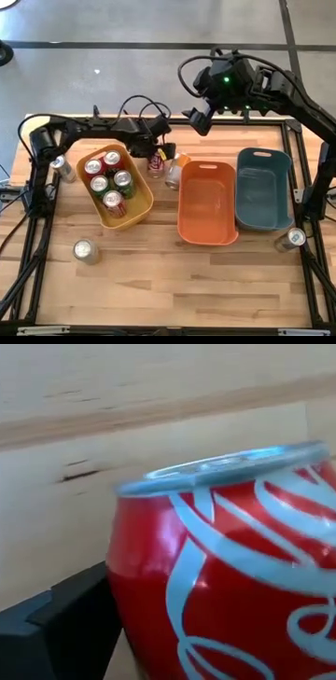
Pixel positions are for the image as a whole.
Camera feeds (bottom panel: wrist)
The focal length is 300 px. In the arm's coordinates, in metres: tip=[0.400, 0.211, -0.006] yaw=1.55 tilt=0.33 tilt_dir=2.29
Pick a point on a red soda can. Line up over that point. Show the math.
Red soda can: at (237, 576)
Going straight down, the gripper lands at: (239, 567)
Gap right in the image ≈ -0.015 m
Gap up in the image ≈ 0.012 m (as if seen from straight overhead; perspective puts the point's pixel below the landing spot)
Image right, in the arm's axes = (cos(yaw), sin(yaw)) = (cos(1.55), sin(1.55)) = (0.021, 1.000)
Image up, in the arm's axes = (-sin(yaw), cos(yaw)) = (-1.000, 0.021)
Move = gap right · image right + gap up · image up = -0.015 · (0.021, 1.000) + 0.012 · (-1.000, 0.021) = (-0.012, -0.015) m
Goal = tip + move = (0.400, 0.211) + (-0.012, -0.015) = (0.388, 0.196) m
Length of the move = √((-0.012)² + (-0.015)²) = 0.019 m
Lined up already (within 0.02 m)? 0.019 < 0.02, so yes
